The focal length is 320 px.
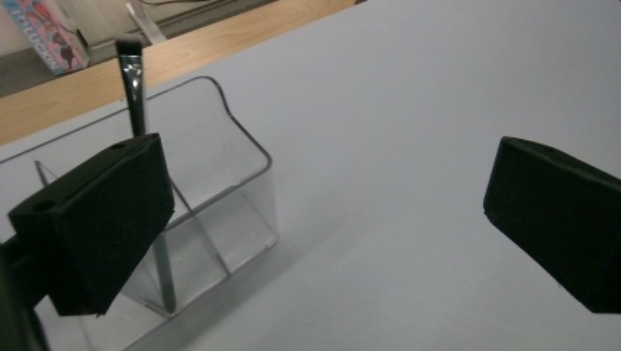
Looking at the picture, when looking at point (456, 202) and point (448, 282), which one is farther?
point (456, 202)

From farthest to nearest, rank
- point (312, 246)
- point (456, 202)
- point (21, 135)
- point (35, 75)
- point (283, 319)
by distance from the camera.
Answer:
1. point (35, 75)
2. point (21, 135)
3. point (456, 202)
4. point (312, 246)
5. point (283, 319)

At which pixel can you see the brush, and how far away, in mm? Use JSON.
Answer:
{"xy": [134, 88], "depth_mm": 141}

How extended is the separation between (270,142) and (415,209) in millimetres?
129

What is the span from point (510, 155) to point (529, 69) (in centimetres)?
33.4

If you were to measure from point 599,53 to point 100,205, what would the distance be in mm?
493

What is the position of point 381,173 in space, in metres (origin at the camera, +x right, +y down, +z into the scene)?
(0.057, -0.002, 0.255)

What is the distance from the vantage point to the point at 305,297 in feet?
0.649

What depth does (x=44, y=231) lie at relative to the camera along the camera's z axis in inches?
2.07

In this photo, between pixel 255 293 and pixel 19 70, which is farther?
pixel 19 70

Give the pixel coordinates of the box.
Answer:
[220, 190]

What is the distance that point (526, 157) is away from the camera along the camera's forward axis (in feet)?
0.246

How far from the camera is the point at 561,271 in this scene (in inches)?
2.73

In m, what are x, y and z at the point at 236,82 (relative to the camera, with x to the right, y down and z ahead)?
(-0.073, -0.092, 0.314)

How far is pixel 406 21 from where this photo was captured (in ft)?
1.263

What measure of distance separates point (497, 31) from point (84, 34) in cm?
177.1

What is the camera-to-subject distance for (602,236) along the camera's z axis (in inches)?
2.38

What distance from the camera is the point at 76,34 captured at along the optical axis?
1336 mm

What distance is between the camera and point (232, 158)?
203mm
